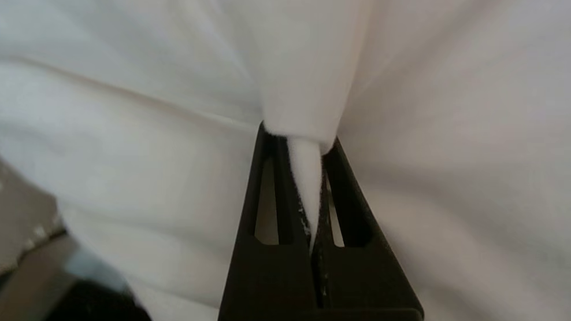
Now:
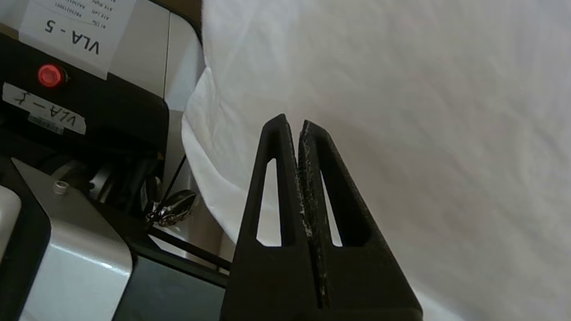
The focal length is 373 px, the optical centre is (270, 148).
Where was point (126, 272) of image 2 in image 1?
out of view
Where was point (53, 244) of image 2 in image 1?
out of view
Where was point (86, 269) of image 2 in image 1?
out of view
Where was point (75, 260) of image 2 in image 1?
out of view
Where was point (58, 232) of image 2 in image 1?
out of view
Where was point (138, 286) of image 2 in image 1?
out of view
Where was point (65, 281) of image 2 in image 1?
out of view
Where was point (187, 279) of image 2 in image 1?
out of view
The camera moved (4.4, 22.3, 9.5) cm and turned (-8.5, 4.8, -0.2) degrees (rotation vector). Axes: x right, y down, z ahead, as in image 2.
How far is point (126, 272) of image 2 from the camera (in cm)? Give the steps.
In image 1: out of view, so can't triangulate
Estimated depth ≈ 22.3 cm
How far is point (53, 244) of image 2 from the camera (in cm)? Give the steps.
In image 1: out of view, so can't triangulate
Estimated depth ≈ 21.8 cm
